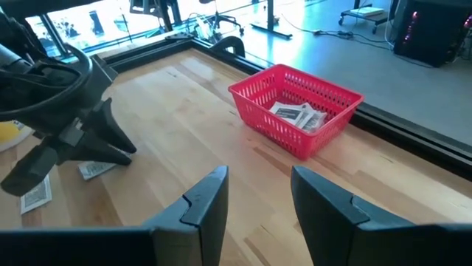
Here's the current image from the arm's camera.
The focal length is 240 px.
Q: Side offset from my fingertips to the red bin at (295, 111)?
1: 2.7 inches to the right
2: 2.7 inches to the left
A: 1: 2.7 inches to the right
Q: Forward gap along the gripper's pointing direction between gripper tips and the red bin at (295, 111)?
1: 9.3 inches
2: 18.2 inches
3: 2.5 inches
4: 4.8 inches
A: 1: 9.3 inches
